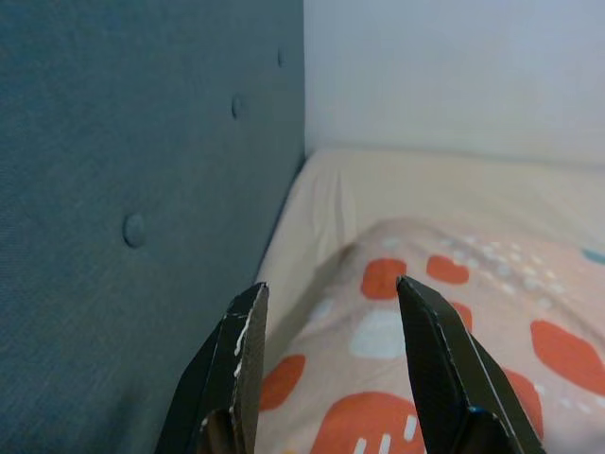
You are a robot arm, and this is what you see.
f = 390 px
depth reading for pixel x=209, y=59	0.320 m
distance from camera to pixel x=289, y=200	0.715 m
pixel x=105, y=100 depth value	0.197 m
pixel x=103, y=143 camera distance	0.199 m
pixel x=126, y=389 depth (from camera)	0.237 m
